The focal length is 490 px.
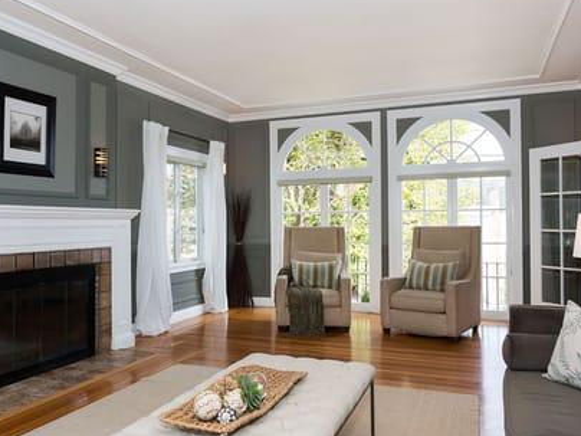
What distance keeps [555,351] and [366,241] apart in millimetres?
4082

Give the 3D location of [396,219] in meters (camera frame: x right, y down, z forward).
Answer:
(1.33, 0.02, 6.23)

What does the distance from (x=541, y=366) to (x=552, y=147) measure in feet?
10.4

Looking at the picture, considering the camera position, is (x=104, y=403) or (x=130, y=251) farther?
(x=130, y=251)

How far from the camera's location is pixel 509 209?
5.85 meters

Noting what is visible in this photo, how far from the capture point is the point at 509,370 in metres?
2.63

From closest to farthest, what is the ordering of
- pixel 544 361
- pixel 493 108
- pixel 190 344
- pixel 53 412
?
1. pixel 544 361
2. pixel 53 412
3. pixel 190 344
4. pixel 493 108

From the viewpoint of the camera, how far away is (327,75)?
523 centimetres

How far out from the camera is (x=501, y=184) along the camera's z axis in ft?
19.4

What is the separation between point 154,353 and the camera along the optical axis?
14.6 ft

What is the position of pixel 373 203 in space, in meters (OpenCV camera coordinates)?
(1.06, -0.19, 6.36)

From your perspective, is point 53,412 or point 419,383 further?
point 419,383

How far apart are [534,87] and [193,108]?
4.05 meters

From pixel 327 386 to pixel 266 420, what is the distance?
46cm

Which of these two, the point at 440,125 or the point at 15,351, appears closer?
the point at 15,351

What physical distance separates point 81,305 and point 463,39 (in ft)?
13.2

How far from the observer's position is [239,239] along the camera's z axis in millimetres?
6938

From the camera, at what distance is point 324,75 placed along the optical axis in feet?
17.1

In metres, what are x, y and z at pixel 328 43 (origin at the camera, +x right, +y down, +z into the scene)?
(0.33, -1.53, 4.32)

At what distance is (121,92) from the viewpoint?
5023mm

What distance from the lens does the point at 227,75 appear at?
521cm

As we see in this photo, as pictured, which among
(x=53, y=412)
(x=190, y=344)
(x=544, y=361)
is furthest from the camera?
(x=190, y=344)

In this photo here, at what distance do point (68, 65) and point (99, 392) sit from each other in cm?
273
